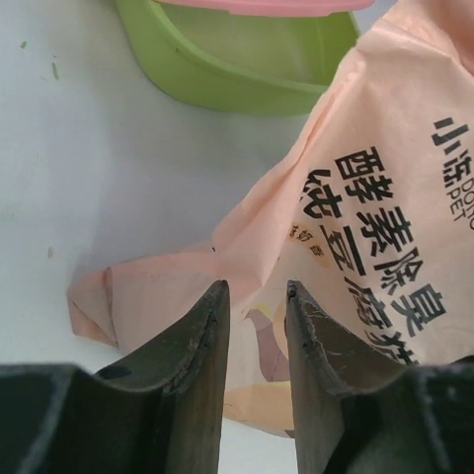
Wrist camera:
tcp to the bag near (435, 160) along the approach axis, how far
about 2.3 inches
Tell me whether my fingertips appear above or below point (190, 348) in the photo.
above
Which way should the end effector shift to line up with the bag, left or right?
right
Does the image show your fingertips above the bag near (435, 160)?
no
